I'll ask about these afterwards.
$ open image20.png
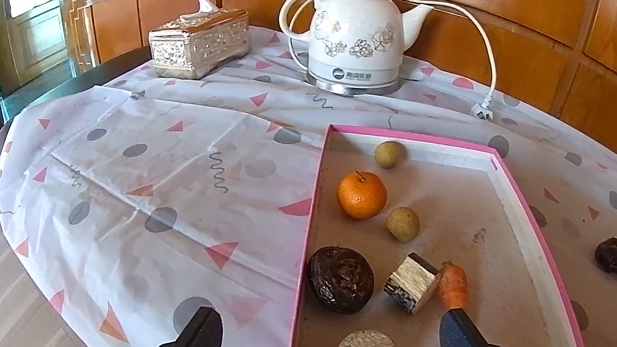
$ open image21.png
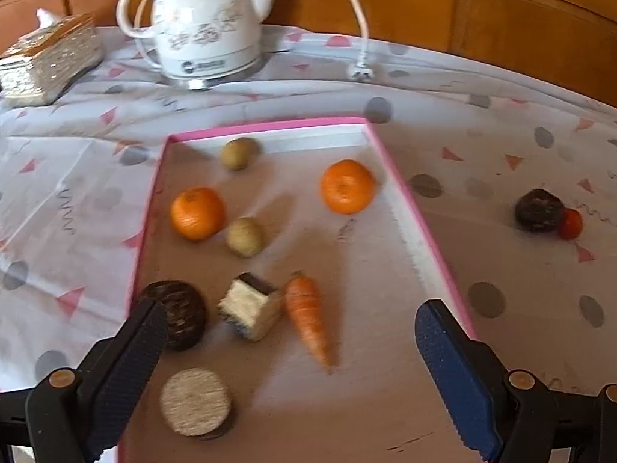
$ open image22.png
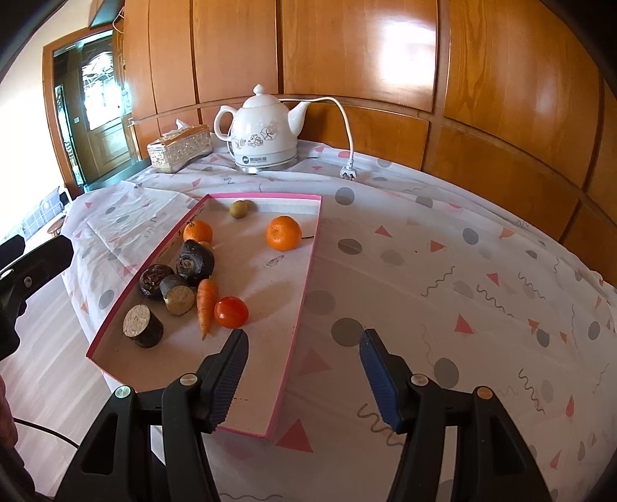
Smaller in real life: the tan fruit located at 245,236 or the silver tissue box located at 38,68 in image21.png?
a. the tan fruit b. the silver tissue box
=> a.
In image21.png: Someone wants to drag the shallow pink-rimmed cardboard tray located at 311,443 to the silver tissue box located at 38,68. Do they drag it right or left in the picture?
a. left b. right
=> a.
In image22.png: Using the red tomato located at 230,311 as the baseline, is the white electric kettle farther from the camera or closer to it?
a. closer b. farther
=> b.
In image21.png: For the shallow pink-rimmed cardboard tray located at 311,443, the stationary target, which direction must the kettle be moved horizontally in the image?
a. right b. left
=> a.
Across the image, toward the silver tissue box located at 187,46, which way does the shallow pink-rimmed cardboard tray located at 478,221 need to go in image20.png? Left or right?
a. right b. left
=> b.
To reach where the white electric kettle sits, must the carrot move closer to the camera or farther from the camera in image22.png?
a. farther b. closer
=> a.
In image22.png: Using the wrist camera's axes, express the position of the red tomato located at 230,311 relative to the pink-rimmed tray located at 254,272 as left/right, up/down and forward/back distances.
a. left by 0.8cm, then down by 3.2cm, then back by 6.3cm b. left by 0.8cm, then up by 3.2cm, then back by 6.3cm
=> a.
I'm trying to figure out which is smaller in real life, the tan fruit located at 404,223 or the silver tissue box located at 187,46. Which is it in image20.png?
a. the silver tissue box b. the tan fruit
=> b.
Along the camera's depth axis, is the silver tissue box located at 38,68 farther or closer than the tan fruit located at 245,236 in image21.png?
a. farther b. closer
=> a.
